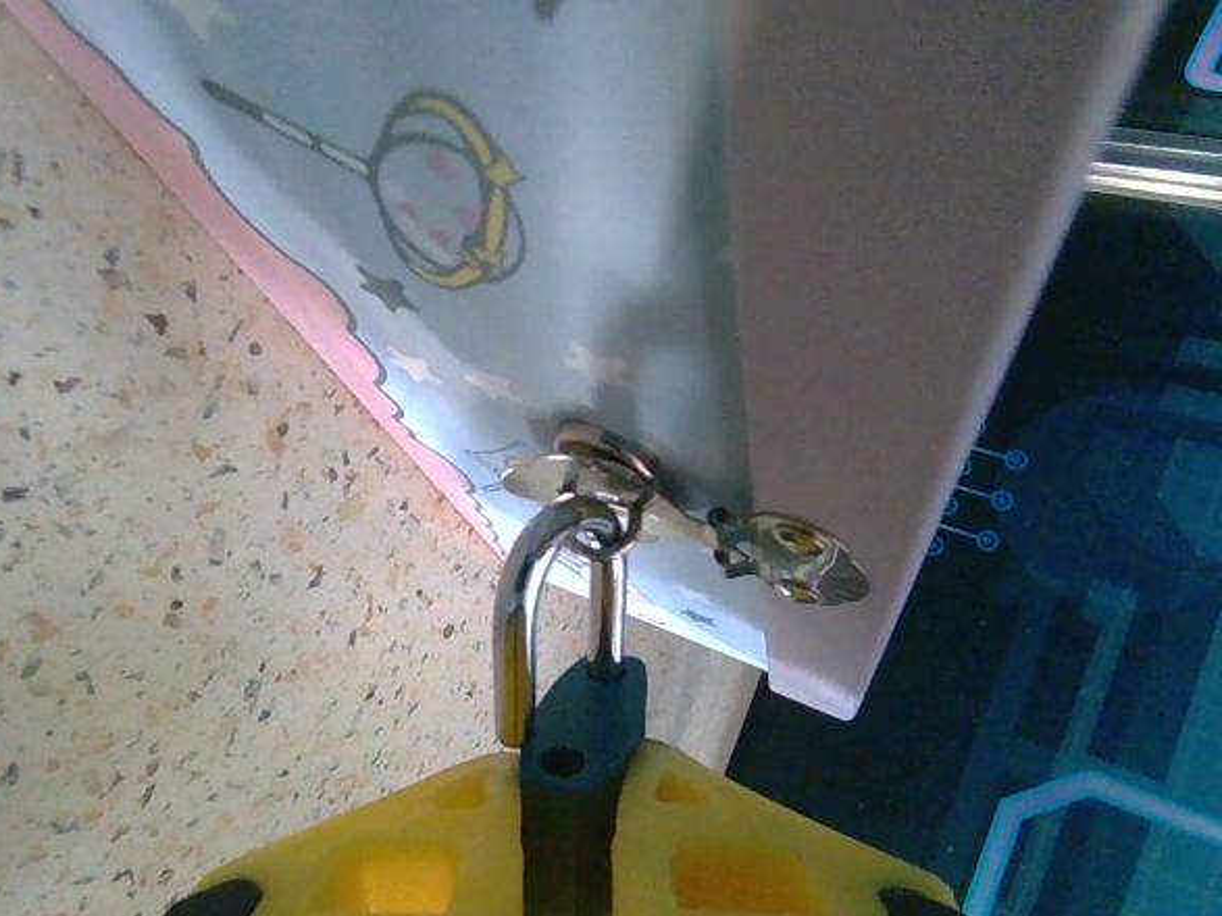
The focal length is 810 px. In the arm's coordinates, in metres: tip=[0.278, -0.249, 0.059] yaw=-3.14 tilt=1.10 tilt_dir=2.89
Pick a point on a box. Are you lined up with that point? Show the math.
Box: at (515, 188)
Where the gripper would land if lowered straight down: (255, 643)
Offset right in the picture ~ 0.000 m
Offset up in the picture ~ 0.068 m
Picture right, in the arm's axes = (cos(yaw), sin(yaw)) = (cos(-3.14), sin(-3.14)) = (-1.000, -0.002)
Picture up, in the arm's axes = (-sin(yaw), cos(yaw)) = (0.002, -1.000)
Move = offset right * picture right + offset up * picture up = 0.000 * (-1.000, -0.002) + 0.068 * (0.002, -1.000) = (0.000, -0.068) m
New position = tip + move = (0.278, -0.249) + (0.000, -0.068) = (0.278, -0.317) m
Length of the move = sqrt(0.000**2 + (-0.068)**2) = 0.068 m
Lined up (within 0.02 m)? 0.068 >= 0.02, so no
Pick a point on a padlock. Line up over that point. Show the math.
Padlock: at (577, 729)
Where the gripper would land if lowered straight down: (255, 643)
Offset right in the picture ~ 0.001 m
Offset up in the picture ~ 0.013 m, after correcting for the viewing angle (in raw pixels, the point is below the landing spot)
Picture right, in the arm's axes = (cos(yaw), sin(yaw)) = (cos(-3.14), sin(-3.14)) = (-1.000, -0.002)
Picture up, in the arm's axes = (-sin(yaw), cos(yaw)) = (0.002, -1.000)
Move = offset right * picture right + offset up * picture up = 0.001 * (-1.000, -0.002) + 0.013 * (0.002, -1.000) = (-0.001, -0.013) m
New position = tip + move = (0.278, -0.249) + (-0.001, -0.013) = (0.277, -0.262) m
Length of the move = sqrt((-0.001)**2 + (-0.013)**2) = 0.013 m
Lined up before moving (within 0.02 m)? 0.013 < 0.02, so yes
